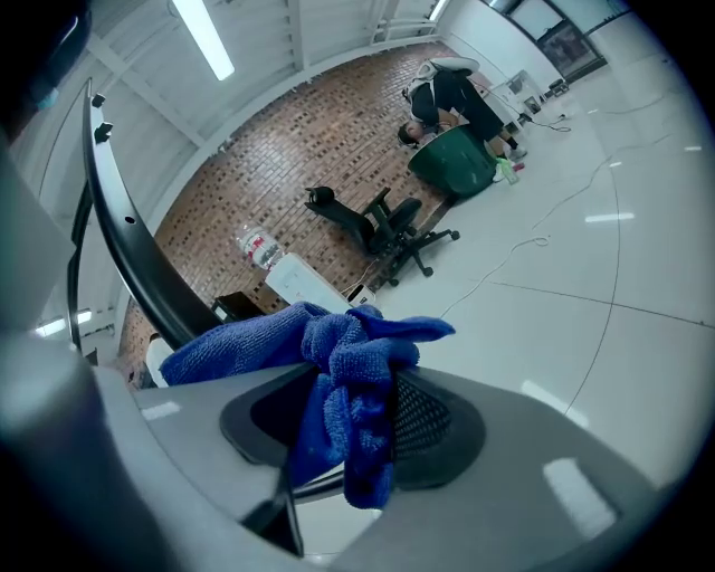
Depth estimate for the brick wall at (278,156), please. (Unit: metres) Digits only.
1.44

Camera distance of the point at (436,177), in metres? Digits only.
1.45

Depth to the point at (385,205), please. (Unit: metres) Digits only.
1.55

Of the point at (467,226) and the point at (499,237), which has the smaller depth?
point at (499,237)

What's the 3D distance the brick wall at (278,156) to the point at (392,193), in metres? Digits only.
1.27

